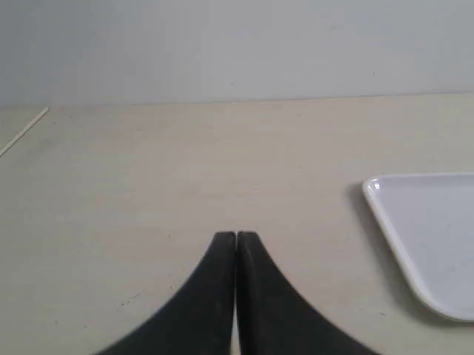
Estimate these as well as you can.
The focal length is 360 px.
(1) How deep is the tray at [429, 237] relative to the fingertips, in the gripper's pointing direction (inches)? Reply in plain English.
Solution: Projected onto the approach axis, the distance from the fingertips to the tray at [429, 237] comes to 8.4 inches.
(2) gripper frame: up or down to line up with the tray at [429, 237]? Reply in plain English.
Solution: To aim directly at the tray at [429, 237], the end effector must shift, in its own frame, down.
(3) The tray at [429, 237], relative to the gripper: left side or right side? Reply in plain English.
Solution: The side of the gripper that the tray at [429, 237] is on is the right.
